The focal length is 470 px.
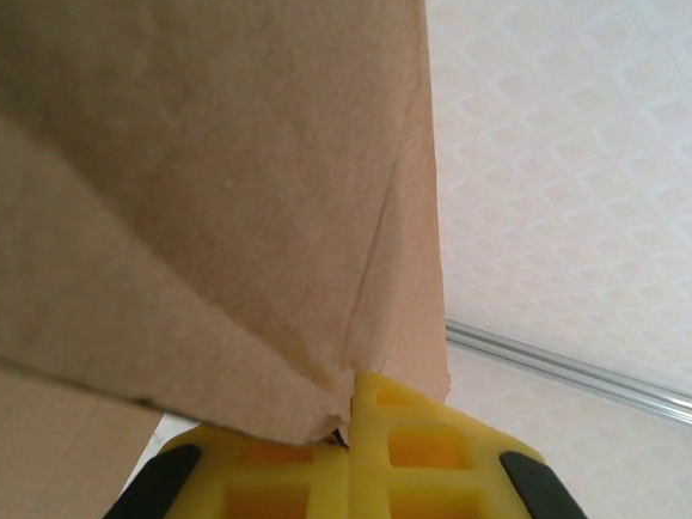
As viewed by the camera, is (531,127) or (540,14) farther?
(531,127)

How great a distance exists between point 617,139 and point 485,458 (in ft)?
1.588

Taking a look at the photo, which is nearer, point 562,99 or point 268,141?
point 268,141

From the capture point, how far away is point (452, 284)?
776 mm

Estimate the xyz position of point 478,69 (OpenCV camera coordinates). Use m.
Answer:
(0.133, -0.190, 0.464)

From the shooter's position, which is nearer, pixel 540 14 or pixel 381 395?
pixel 381 395

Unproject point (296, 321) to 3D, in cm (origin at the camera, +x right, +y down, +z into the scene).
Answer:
(-0.8, 1.0, 7.9)

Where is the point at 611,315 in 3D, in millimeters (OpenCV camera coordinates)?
(376, 79, 659)

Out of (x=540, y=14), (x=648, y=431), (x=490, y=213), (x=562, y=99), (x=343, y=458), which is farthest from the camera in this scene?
(x=648, y=431)

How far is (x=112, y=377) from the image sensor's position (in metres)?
0.045

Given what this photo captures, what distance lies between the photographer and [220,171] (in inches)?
2.34

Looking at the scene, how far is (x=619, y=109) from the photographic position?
0.429 meters

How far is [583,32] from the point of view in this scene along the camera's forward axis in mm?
393

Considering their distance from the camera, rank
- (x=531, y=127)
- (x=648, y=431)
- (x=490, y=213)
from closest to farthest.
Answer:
(x=531, y=127), (x=490, y=213), (x=648, y=431)

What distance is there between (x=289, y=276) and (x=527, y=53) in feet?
1.448

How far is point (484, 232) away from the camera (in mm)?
645

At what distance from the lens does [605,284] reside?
0.614 m

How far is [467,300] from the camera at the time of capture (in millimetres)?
795

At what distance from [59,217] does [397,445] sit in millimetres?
54

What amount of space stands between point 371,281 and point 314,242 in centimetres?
2.8

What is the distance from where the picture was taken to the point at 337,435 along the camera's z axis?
68 millimetres

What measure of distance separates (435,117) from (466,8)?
129 millimetres
